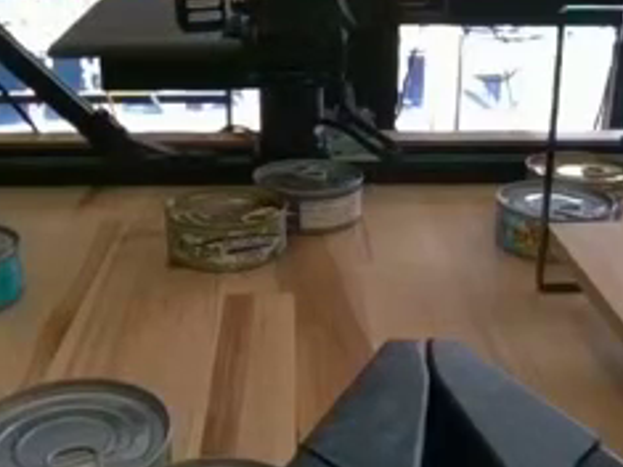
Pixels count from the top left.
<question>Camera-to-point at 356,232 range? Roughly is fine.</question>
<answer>That's 26 inches.</answer>
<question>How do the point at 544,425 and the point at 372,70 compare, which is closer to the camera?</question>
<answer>The point at 544,425 is in front.</answer>
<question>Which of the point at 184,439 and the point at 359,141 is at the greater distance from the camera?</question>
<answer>The point at 359,141 is the more distant one.</answer>
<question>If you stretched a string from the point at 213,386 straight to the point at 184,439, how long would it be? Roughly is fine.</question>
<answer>Close to 2 inches.</answer>
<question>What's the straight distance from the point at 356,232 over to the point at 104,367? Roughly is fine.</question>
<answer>Approximately 10 inches.</answer>
